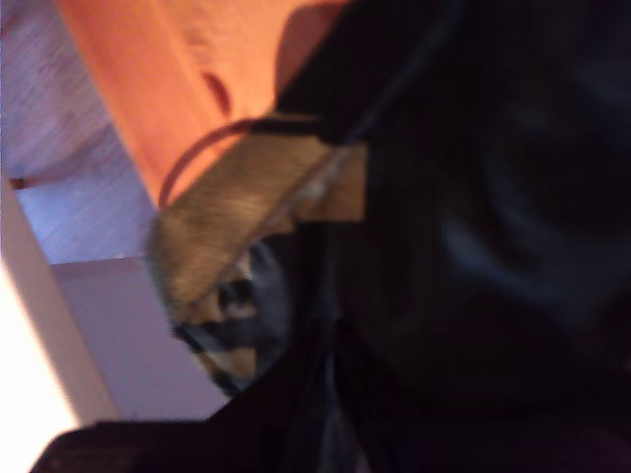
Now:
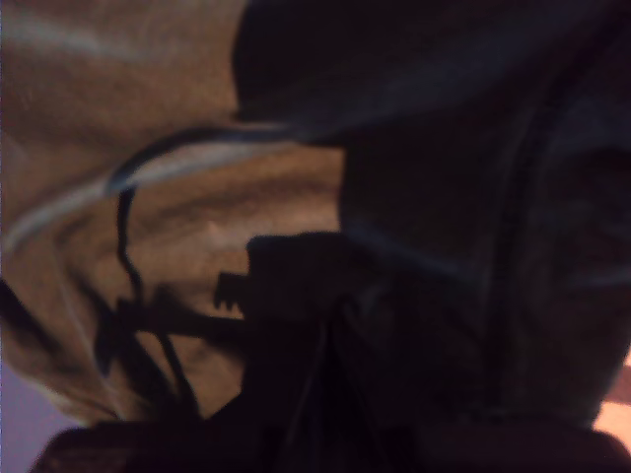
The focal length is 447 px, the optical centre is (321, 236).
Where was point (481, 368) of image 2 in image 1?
out of view
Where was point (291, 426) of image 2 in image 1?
on the gripper
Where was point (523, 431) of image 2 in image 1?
on the gripper
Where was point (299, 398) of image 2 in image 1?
on the gripper
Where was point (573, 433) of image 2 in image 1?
on the gripper
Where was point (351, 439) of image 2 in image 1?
on the gripper
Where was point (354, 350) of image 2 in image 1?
on the gripper
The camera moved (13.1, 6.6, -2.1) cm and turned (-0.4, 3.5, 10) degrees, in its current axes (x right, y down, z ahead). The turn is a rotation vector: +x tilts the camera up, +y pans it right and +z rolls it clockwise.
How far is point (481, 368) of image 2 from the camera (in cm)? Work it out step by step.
In image 1: out of view, so can't triangulate
Depth ≈ 12.4 cm
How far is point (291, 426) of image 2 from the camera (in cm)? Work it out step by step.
In image 1: it moves with the camera, so can't triangulate
Depth ≈ 7.6 cm
